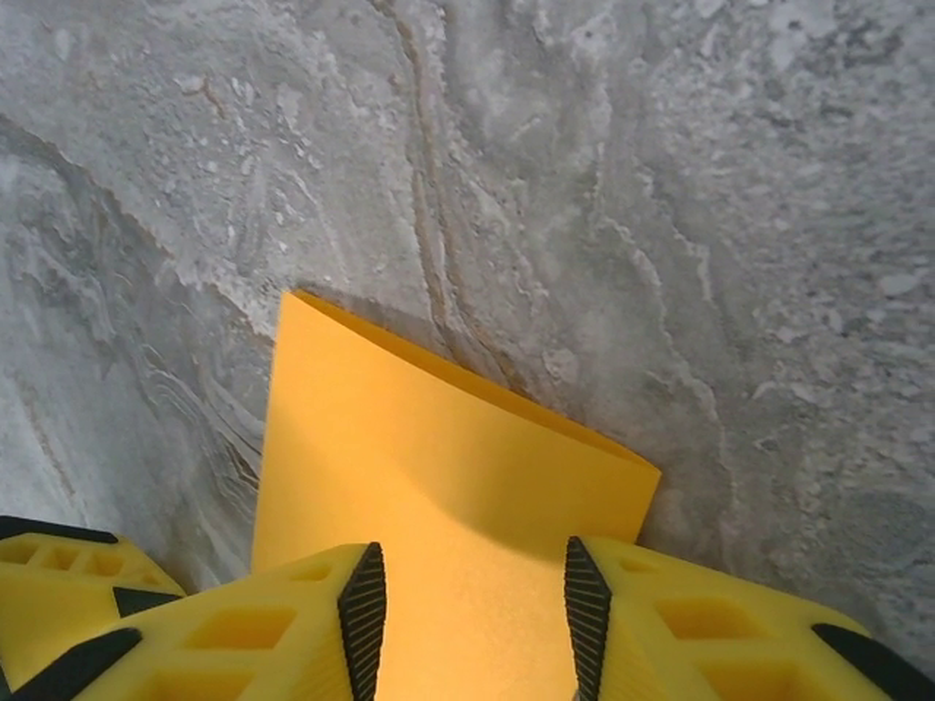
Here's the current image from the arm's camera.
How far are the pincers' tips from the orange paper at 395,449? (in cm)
3.4 cm
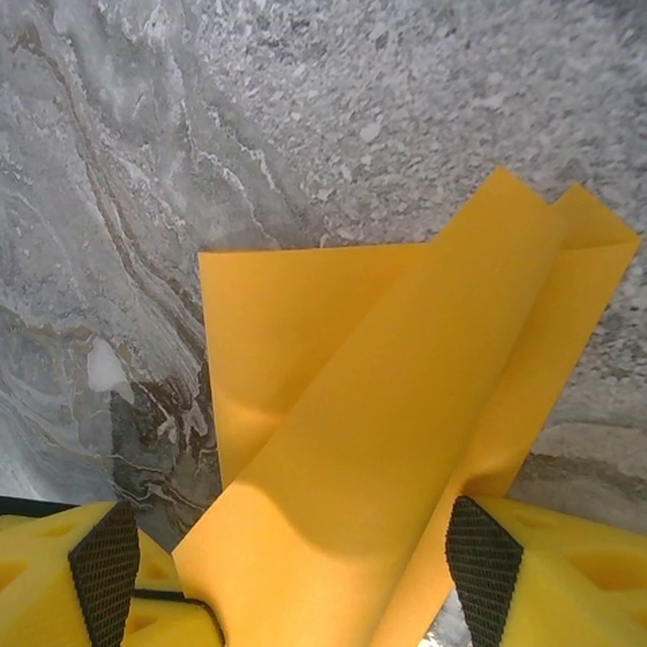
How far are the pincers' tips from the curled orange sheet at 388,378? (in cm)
3.3 cm
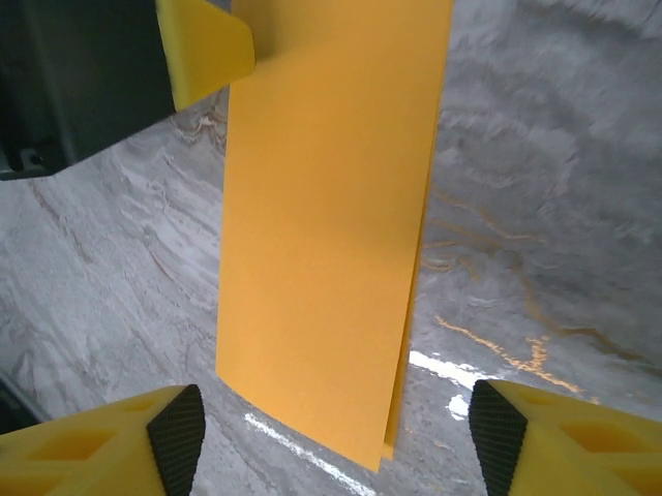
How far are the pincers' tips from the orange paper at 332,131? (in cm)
9.3 cm
